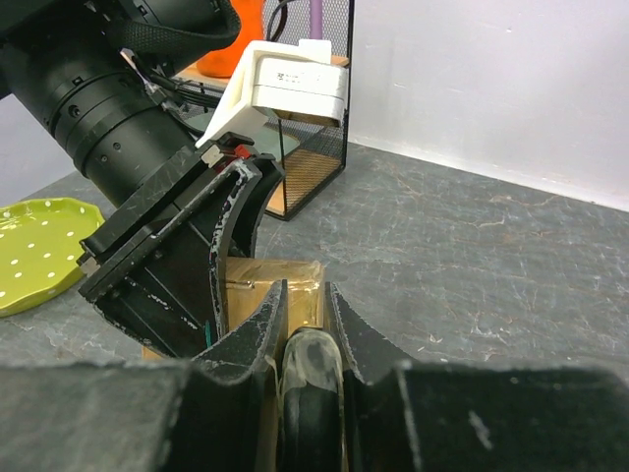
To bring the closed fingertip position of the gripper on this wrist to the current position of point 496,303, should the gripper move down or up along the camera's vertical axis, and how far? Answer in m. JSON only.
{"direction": "down", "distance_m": 0.050}

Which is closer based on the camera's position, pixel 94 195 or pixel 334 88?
pixel 334 88

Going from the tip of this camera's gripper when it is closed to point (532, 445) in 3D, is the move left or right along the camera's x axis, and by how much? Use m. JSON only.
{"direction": "right", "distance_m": 0.019}

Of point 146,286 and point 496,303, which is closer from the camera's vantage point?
point 146,286

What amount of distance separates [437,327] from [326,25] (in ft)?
1.301

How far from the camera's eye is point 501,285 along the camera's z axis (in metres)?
0.424

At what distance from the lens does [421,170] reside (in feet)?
1.991

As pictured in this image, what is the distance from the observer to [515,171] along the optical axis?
1.954ft

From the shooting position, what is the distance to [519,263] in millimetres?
450

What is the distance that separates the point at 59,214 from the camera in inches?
19.89

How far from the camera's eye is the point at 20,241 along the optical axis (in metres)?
0.468

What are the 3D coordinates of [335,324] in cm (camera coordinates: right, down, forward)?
(0.6, 2.4, 10.5)

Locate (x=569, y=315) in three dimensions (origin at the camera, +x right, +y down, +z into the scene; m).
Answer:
(0.265, 0.081, 0.393)

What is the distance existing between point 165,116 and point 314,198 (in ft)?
1.169

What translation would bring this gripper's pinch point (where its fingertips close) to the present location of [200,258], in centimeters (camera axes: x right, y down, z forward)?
(-5.2, -1.1, 3.3)

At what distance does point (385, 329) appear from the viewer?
14.98 inches

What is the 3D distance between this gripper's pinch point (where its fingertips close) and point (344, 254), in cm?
31.5

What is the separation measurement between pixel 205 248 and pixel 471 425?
16.3 centimetres

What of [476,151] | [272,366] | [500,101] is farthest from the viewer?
[476,151]

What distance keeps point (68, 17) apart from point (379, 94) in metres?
0.519

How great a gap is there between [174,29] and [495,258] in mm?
412

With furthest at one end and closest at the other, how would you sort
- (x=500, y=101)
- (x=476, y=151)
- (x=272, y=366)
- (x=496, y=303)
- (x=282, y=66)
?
1. (x=476, y=151)
2. (x=500, y=101)
3. (x=496, y=303)
4. (x=282, y=66)
5. (x=272, y=366)

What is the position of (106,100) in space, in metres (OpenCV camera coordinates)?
(-0.101, -0.067, 0.187)

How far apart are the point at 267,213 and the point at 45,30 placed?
35.0 centimetres

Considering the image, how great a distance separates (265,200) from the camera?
0.239m

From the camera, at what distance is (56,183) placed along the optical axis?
0.582m

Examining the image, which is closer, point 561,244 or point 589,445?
point 589,445
